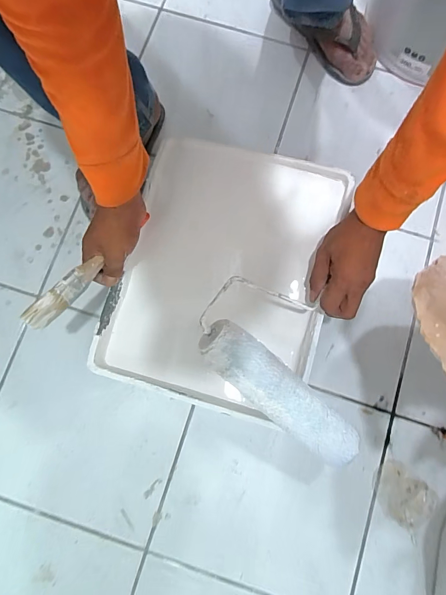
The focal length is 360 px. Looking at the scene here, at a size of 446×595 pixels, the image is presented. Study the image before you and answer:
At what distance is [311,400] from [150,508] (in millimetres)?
320

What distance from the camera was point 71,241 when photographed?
0.613m

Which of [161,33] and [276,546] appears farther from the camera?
[161,33]

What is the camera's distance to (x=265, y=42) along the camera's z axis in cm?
68.8

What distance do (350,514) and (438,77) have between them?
0.558m

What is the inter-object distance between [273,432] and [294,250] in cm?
27.7

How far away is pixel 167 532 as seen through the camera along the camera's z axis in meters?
0.533

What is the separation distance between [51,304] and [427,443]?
58.0 centimetres

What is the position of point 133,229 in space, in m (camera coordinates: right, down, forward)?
(-0.111, -0.084, 0.444)

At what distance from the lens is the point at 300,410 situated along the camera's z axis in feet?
1.293

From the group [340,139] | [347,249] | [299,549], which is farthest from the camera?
[340,139]

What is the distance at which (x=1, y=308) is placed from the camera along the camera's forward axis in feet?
1.951

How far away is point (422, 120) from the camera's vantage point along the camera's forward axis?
0.321m

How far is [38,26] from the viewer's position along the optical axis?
11.35 inches

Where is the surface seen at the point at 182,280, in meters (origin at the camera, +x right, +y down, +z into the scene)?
(-0.061, -0.026, 0.533)

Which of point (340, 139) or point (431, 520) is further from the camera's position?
point (340, 139)

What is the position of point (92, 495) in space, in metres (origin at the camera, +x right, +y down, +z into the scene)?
(-0.197, 0.298, 0.541)

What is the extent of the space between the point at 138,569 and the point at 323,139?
2.488 ft

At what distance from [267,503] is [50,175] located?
64.8 centimetres

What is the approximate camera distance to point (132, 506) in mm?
538

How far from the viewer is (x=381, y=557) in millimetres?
529

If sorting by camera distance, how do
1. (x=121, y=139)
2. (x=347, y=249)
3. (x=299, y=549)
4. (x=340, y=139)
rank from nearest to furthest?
1. (x=121, y=139)
2. (x=347, y=249)
3. (x=299, y=549)
4. (x=340, y=139)

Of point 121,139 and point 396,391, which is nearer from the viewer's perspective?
point 121,139
